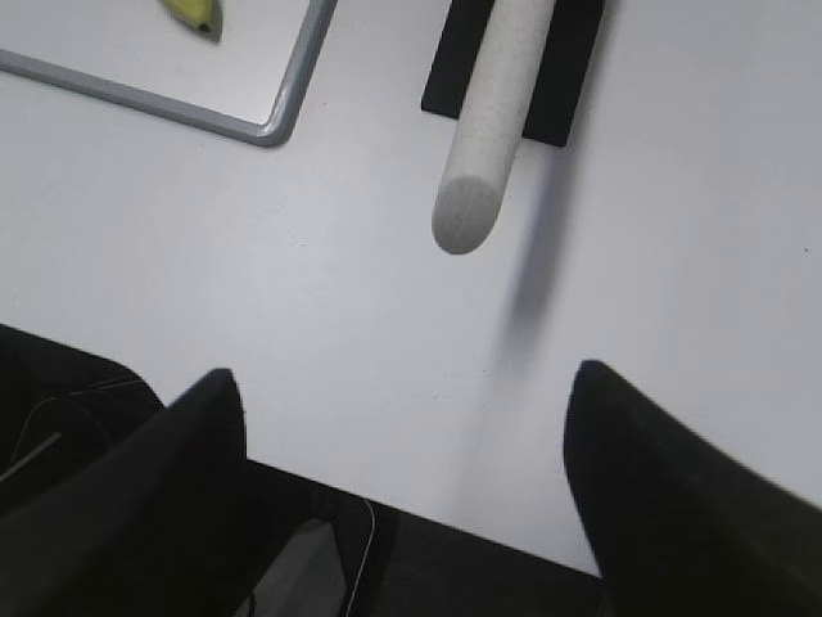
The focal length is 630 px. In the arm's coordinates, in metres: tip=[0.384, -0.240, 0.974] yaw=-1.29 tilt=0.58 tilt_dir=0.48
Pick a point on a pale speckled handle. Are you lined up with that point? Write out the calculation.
Pale speckled handle: pixel (504, 80)
Going straight down, the gripper lands at: (450, 389)
Error right in the image ≈ 0.023 m
Error up in the image ≈ 0.089 m
Image right, in the arm's axes = (cos(yaw), sin(yaw)) = (cos(-1.29), sin(-1.29)) = (0.277, -0.961)
Image up, in the arm's axes = (-sin(yaw), cos(yaw)) = (0.961, 0.277)
Move = error right × image right + error up × image up = 0.023 × (0.277, -0.961) + 0.089 × (0.961, 0.277) = (0.092, 0.003) m
Goal = tip + move = (0.384, -0.240) + (0.092, 0.003) = (0.476, -0.237) m
Distance to move = √(0.092² + 0.003²) = 0.092 m
Lined up (within 0.02 m)? 0.092 ≥ 0.02, so no
